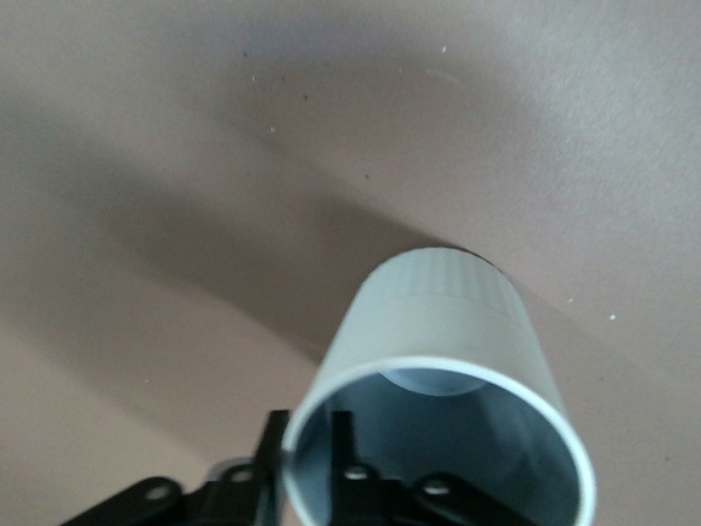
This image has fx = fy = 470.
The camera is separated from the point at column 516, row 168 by 17.5 centimeters.
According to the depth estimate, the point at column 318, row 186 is 19.4 centimeters from the camera.
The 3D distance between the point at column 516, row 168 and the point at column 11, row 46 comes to 21.8 centimeters.
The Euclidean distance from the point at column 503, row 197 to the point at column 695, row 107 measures 6.7 centimeters.
